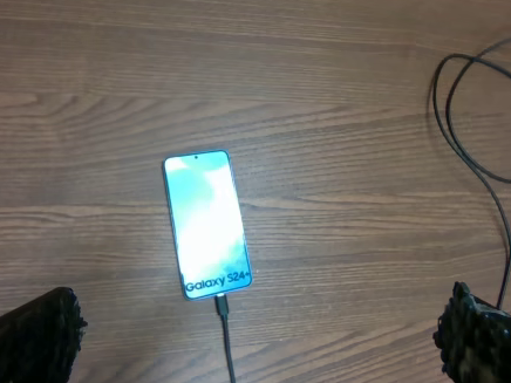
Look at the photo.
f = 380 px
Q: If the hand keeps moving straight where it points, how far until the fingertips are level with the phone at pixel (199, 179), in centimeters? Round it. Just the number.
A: 31
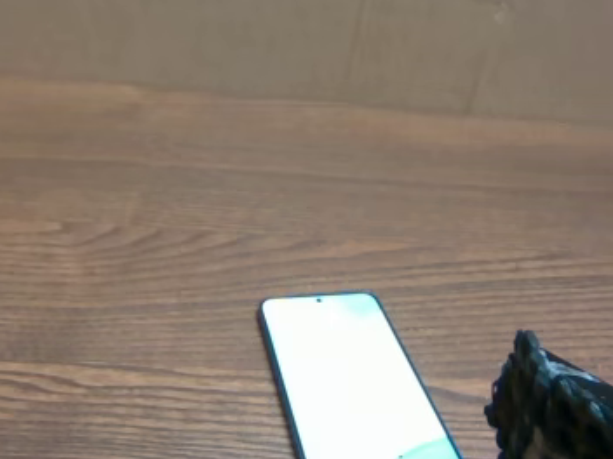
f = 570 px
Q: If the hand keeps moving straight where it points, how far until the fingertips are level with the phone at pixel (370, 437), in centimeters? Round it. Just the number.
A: 11
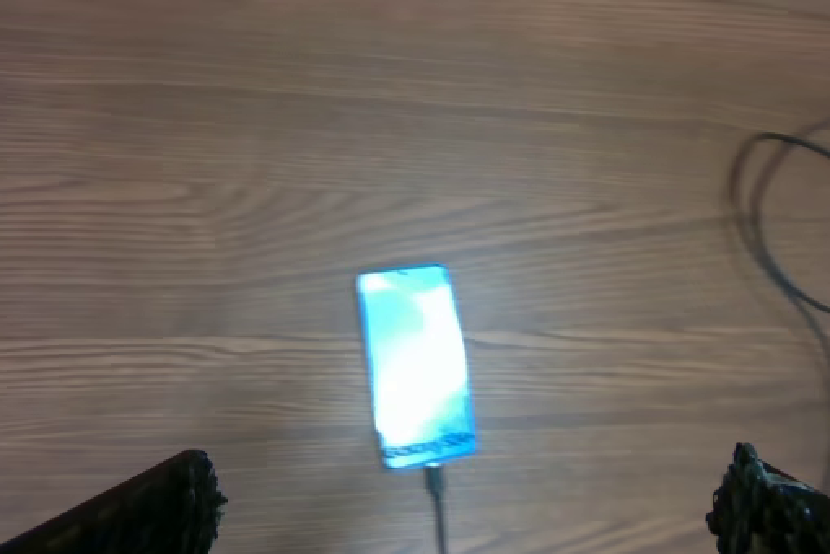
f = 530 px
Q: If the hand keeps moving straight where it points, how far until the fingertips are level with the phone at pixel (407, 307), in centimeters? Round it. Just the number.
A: 31
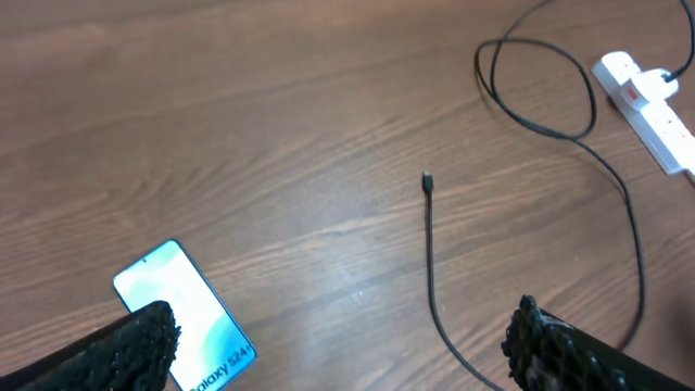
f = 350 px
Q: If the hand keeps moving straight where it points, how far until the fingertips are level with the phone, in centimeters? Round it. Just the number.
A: 17
